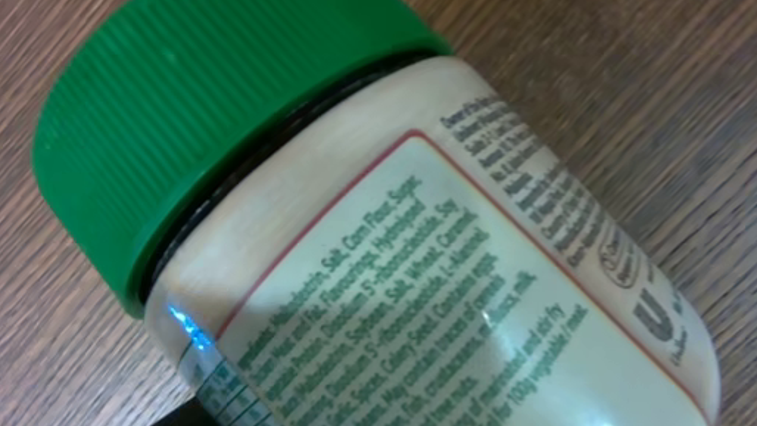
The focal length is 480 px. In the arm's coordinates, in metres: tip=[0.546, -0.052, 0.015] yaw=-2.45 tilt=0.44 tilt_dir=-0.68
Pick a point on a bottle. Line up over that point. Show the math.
Bottle: pixel (417, 322)
Spot straight below the gripper: (419, 364)
Gap right in the image: about 0.005 m
Gap up in the image: about 0.023 m
Image right, in the arm's axes = (cos(yaw), sin(yaw)) = (cos(-2.45), sin(-2.45)) = (-0.770, -0.638)
Image up, in the arm's axes = (-sin(yaw), cos(yaw)) = (0.638, -0.770)
Move = gap right * image right + gap up * image up = 0.005 * (-0.770, -0.638) + 0.023 * (0.638, -0.770) = (0.011, -0.021) m
New position = tip + move = (0.546, -0.052) + (0.011, -0.021) = (0.557, -0.073) m
Length of the move = sqrt(0.011^2 + (-0.021)^2) = 0.024 m
Lined up to begin with (within 0.02 m)? 0.024 >= 0.02, so no
